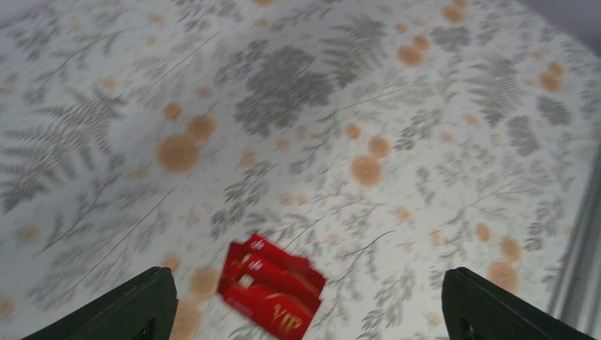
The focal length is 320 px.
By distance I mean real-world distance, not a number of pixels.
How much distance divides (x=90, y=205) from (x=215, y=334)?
0.176 m

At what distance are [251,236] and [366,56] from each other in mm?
307

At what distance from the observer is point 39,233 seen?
0.298 m

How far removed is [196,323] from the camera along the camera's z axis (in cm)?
29.3

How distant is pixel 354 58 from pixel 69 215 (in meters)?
0.395

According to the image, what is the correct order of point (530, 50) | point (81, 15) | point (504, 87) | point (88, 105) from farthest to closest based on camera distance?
point (530, 50) > point (504, 87) > point (81, 15) > point (88, 105)

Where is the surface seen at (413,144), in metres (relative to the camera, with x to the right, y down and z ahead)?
(0.150, -0.033, 0.417)

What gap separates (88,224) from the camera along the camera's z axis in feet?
1.011

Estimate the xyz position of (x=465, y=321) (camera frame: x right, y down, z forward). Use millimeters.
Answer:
(42, 38, 79)

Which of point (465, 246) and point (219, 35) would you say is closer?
point (465, 246)

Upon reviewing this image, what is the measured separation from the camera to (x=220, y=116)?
380 mm

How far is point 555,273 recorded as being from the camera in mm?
383

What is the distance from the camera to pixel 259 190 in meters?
0.353

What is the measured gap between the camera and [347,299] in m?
0.326

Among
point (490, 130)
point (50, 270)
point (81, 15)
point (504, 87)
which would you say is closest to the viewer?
point (50, 270)

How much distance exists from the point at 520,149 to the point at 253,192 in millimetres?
385

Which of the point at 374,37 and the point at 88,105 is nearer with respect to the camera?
the point at 88,105

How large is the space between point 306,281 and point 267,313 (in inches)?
1.94

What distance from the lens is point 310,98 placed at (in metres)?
0.414

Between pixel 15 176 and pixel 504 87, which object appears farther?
pixel 504 87

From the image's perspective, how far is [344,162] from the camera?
38.7cm

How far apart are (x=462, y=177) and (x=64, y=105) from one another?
484 mm

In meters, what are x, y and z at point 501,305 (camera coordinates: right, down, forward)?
(0.042, 0.028, 0.066)
